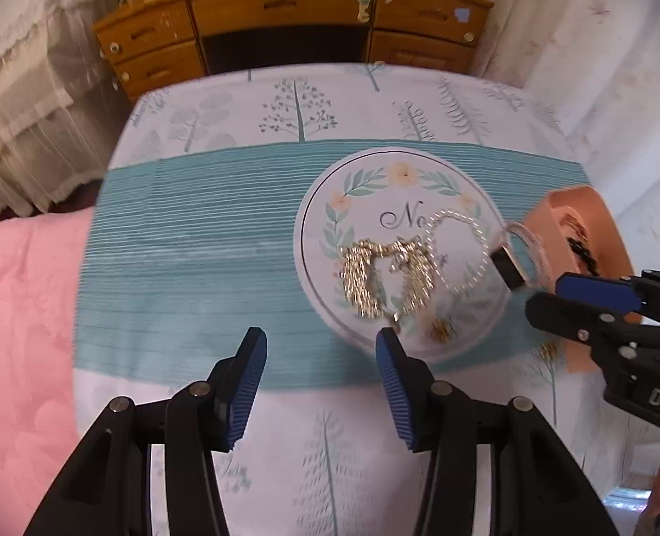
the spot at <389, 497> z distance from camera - 17 cm
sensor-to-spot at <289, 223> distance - 24 cm
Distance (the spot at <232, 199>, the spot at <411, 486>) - 29 cm
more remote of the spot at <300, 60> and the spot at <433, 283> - the spot at <300, 60>
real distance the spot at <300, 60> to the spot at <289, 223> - 74 cm
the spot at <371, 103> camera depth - 30 cm
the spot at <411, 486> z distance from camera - 17 cm
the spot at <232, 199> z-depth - 25 cm
